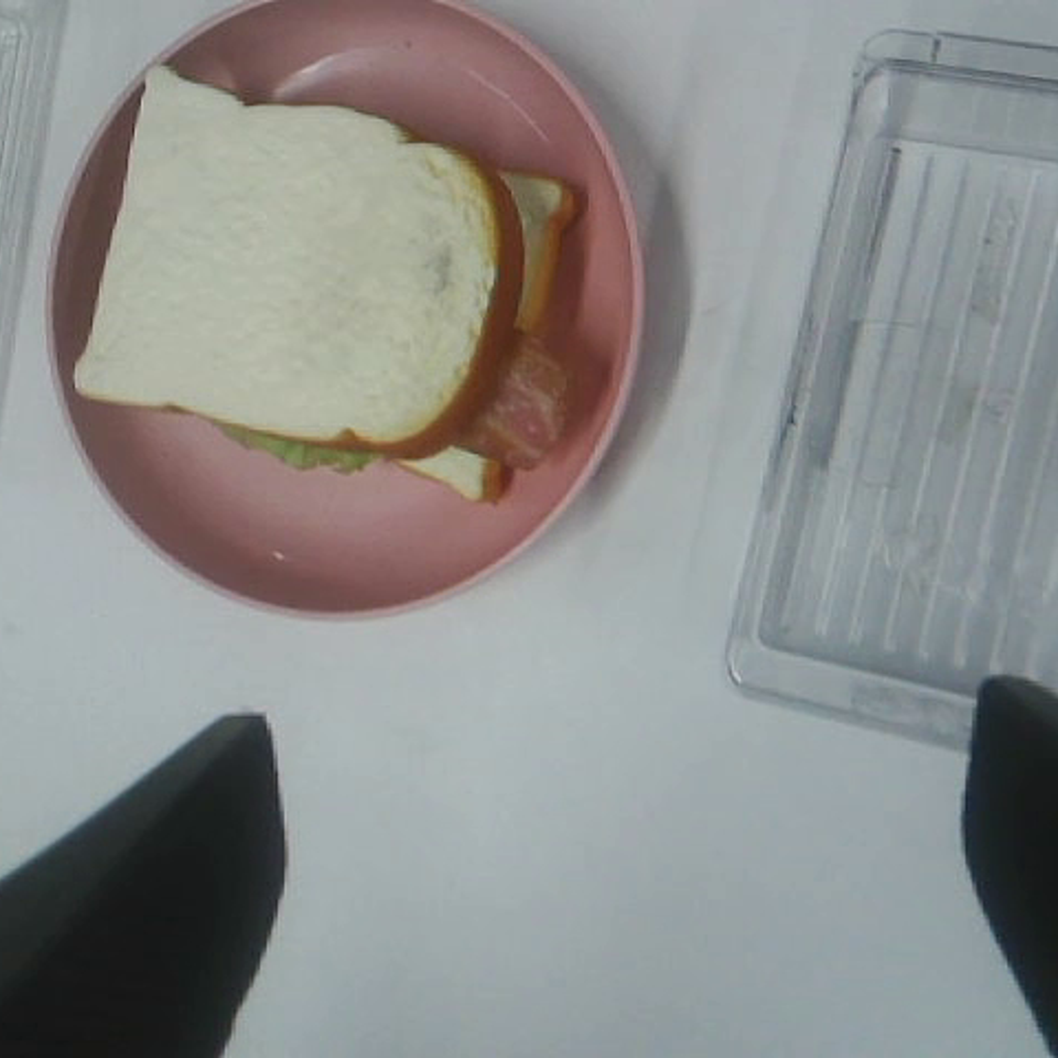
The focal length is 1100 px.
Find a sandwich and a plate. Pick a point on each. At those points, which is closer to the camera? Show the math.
Sandwich: pixel (329, 285), depth ≈ 32.7 cm
Plate: pixel (320, 541), depth ≈ 38.3 cm
Comparison: 32.7 < 38.3
Closer: sandwich
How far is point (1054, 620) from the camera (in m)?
0.347
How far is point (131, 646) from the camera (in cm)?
40.6
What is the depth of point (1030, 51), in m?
0.342
